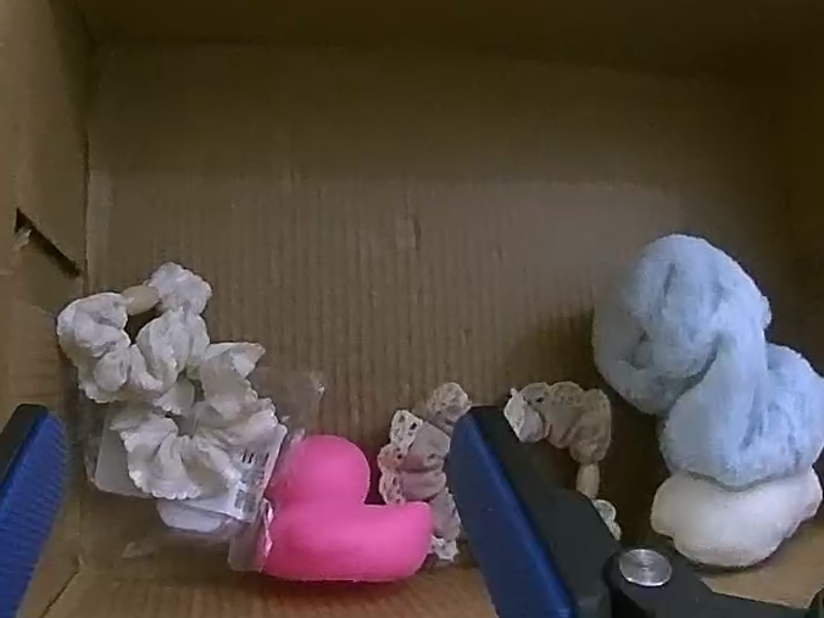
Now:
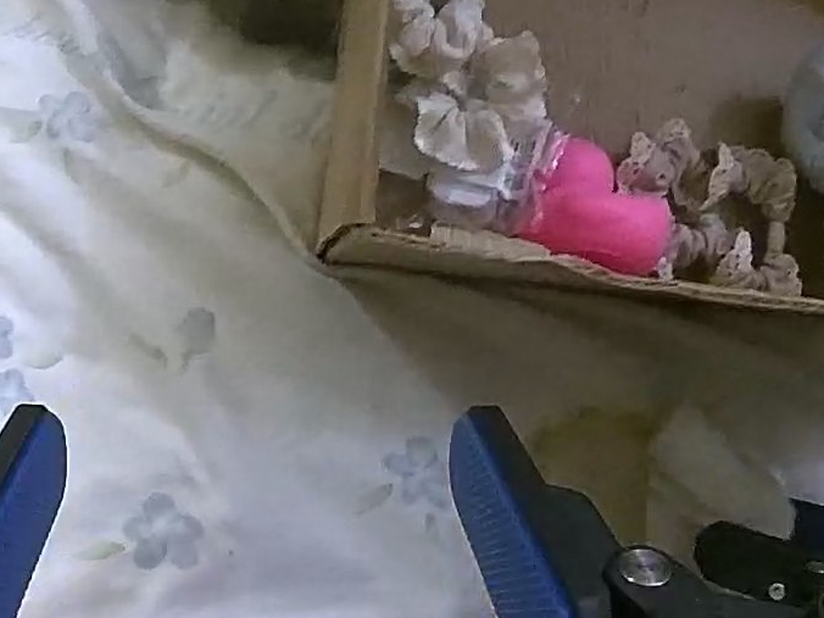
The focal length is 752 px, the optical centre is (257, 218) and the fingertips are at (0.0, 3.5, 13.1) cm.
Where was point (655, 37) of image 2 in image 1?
[431, 276]
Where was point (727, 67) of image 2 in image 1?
[524, 291]
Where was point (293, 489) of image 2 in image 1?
out of view
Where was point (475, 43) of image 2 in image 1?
[181, 365]
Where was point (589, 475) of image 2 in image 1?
out of view
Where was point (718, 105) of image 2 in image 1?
[513, 341]
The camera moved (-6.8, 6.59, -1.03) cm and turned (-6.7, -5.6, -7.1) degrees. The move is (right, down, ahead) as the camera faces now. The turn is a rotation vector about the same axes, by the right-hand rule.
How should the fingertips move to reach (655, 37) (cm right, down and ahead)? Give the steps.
In image 1: (431, 276)
Lens distortion: too large to triangulate
Estimated depth: about 24.2 cm
Right of the camera: about 14.5 cm
Down from the camera: about -6.6 cm
Offset = (right, down, depth) - fingertips = (14.5, -6.6, 24.2) - (0.0, 3.5, 13.1) = (14.5, -10.1, 11.1) cm
Between the fingers? no
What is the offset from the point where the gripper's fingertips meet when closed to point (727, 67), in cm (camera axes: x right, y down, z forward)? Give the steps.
In image 1: (524, 291)
Lens distortion: too large to triangulate
Estimated depth: about 23.9 cm
Right of the camera: about 17.7 cm
Down from the camera: about -5.7 cm
Offset = (right, down, depth) - fingertips = (17.7, -5.7, 23.9) - (0.0, 3.5, 13.1) = (17.7, -9.2, 10.8) cm
Between the fingers? no
